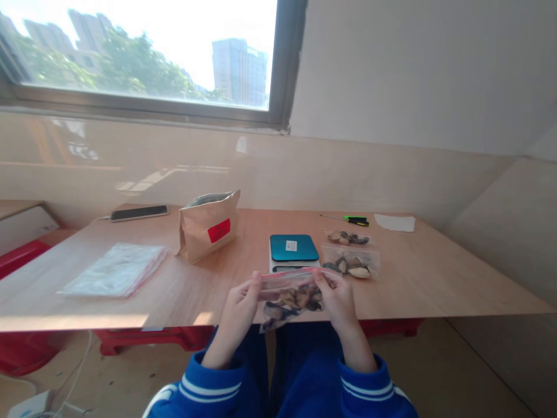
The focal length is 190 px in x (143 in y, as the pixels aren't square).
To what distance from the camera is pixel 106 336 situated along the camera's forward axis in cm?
65.0

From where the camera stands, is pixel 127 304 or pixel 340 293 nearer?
pixel 340 293

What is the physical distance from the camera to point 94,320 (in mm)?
336

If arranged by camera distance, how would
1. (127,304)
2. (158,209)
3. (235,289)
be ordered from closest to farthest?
(235,289) < (127,304) < (158,209)

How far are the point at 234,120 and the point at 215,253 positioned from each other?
1.721 feet

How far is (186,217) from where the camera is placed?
1.237 feet

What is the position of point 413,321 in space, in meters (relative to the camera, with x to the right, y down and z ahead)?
(0.686, 0.763, 0.920)

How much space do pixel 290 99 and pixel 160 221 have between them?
651 millimetres

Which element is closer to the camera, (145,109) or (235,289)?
(235,289)

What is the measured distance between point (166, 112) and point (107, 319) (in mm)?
674

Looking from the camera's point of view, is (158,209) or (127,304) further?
(158,209)

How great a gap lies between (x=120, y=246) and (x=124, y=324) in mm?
246

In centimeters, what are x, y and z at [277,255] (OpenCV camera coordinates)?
(-0.3, 16.5, 49.3)

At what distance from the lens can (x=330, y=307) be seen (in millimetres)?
279

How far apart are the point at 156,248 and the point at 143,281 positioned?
124 millimetres

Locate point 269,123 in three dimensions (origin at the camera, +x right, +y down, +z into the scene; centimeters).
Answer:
(-2.9, -35.1, 57.9)

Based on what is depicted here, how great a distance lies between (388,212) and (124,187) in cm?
273.3

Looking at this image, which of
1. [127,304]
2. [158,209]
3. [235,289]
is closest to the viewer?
[235,289]

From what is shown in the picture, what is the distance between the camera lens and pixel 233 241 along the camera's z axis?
572 mm

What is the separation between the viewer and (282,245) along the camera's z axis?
532 mm

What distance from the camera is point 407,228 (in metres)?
0.71

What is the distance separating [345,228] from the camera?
26.84 inches

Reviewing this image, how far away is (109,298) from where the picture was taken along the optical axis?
36.4cm
